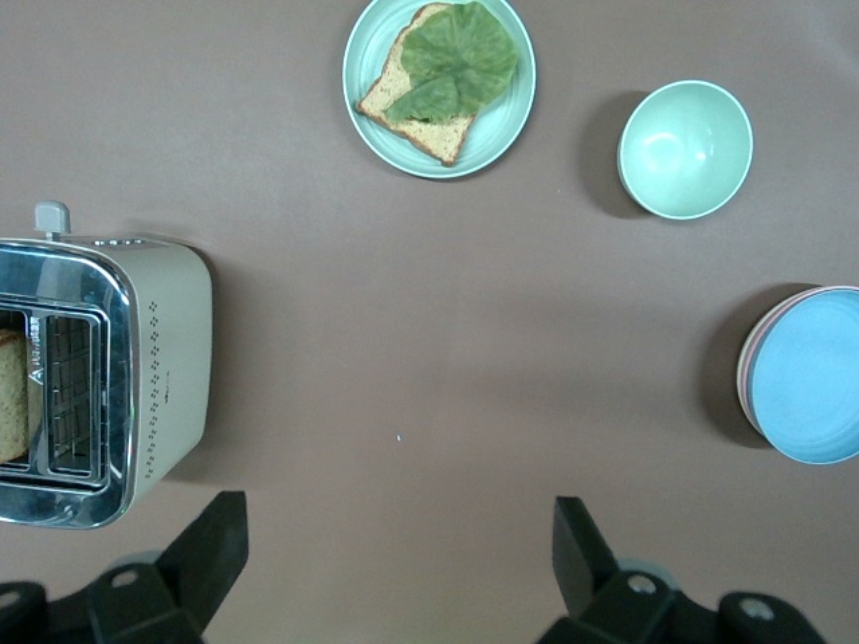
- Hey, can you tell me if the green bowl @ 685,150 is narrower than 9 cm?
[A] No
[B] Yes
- [A]
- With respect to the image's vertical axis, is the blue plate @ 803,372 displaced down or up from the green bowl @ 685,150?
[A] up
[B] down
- [B]
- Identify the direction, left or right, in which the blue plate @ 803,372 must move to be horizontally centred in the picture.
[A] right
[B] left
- [B]
